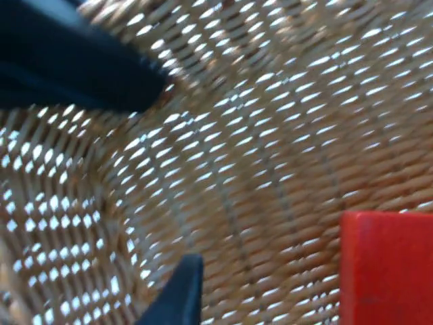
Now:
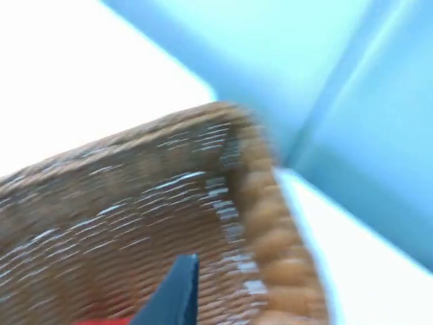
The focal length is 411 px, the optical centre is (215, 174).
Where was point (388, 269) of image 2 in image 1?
out of view
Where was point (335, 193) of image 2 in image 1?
out of view
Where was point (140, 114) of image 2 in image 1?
out of view
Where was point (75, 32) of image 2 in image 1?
out of view
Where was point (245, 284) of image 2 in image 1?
out of view
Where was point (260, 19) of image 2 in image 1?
out of view
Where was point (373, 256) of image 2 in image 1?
out of view
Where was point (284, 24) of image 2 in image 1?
out of view
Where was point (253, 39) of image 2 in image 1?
out of view
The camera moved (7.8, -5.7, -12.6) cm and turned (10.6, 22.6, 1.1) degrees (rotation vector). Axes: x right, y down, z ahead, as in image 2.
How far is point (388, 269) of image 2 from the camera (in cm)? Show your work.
In image 1: out of view, so can't triangulate
Depth by eye ≈ 49.5 cm
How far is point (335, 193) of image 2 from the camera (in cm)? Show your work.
In image 1: out of view, so can't triangulate
Depth by eye ≈ 60.2 cm
